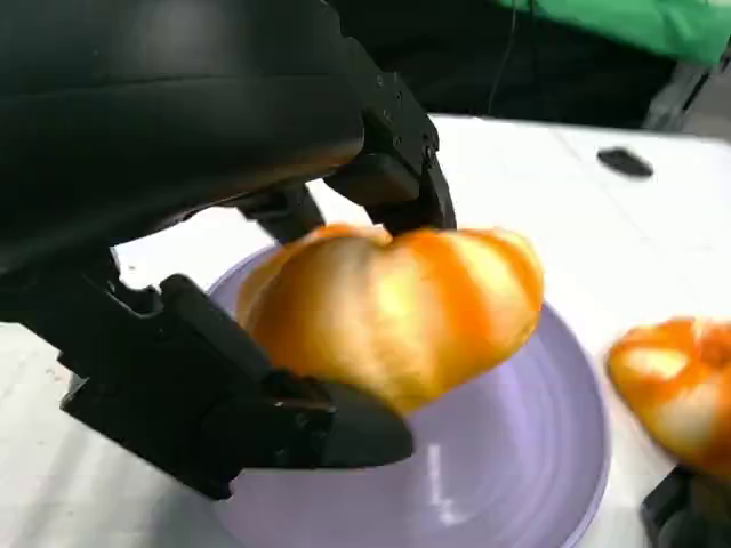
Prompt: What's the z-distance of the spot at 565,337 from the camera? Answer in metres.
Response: 0.240 metres.

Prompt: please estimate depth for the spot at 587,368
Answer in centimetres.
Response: 22.6 centimetres.

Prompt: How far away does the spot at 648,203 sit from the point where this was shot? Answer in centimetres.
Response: 41.5 centimetres.

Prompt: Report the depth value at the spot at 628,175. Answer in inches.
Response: 17.7 inches.

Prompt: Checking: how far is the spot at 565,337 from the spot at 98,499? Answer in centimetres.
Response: 22.8 centimetres.

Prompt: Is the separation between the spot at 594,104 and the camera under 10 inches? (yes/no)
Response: No.

